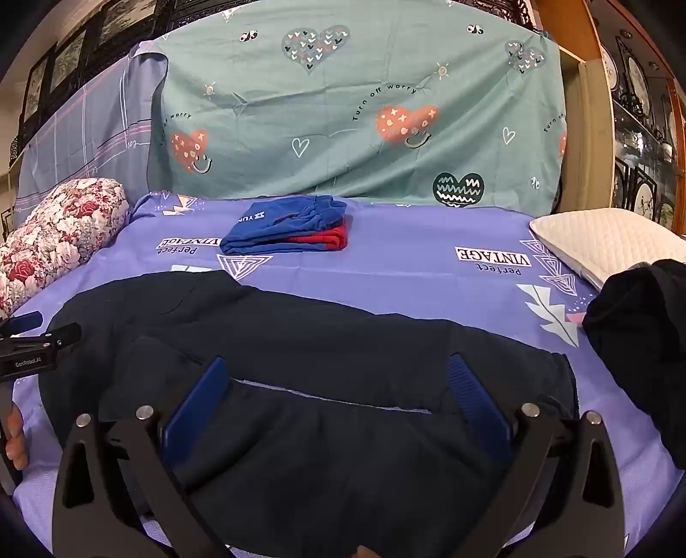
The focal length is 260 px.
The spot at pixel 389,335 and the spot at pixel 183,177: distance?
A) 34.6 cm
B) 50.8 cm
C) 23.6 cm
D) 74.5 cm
D) 74.5 cm
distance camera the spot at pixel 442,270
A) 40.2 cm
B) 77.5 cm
A) 40.2 cm
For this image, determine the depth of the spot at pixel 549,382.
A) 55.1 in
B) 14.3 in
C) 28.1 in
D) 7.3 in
D) 7.3 in
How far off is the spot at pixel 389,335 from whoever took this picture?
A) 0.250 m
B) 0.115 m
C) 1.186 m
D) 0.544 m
A) 0.250 m
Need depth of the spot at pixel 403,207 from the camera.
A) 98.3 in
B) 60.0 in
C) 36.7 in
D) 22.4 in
D) 22.4 in
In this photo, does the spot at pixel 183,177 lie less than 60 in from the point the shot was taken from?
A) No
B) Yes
B) Yes
